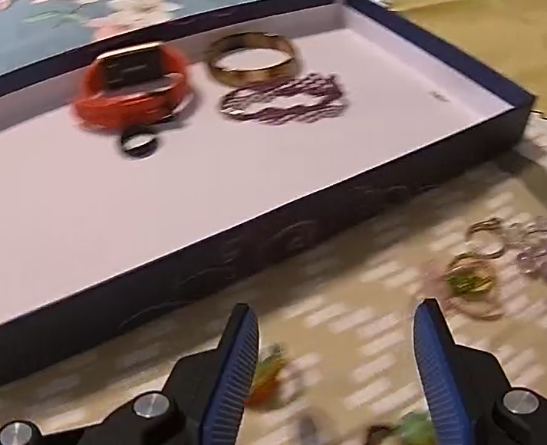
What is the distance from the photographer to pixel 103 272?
18.6cm

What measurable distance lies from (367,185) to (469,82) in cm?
12.9

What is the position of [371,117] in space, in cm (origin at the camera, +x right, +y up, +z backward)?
(5.5, 5.9, -25.8)

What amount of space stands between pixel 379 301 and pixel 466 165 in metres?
0.092

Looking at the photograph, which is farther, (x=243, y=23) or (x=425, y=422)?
(x=243, y=23)

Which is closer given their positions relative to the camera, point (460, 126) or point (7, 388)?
point (7, 388)

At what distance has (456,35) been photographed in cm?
33.7

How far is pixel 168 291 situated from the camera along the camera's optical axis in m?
0.164

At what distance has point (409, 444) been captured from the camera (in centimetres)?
13.5

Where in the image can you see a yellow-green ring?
(265, 375)

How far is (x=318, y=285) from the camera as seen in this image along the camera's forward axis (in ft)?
0.597

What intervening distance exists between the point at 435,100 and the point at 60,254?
22.6cm

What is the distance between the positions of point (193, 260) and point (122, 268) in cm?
4.5

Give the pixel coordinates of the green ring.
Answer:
[406,436]

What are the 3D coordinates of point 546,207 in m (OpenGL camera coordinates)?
(0.134, 0.006, -0.206)

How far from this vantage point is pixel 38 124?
26.0 cm

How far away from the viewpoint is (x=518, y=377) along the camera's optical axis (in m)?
0.148

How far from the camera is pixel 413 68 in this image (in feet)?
0.972

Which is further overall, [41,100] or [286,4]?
[286,4]
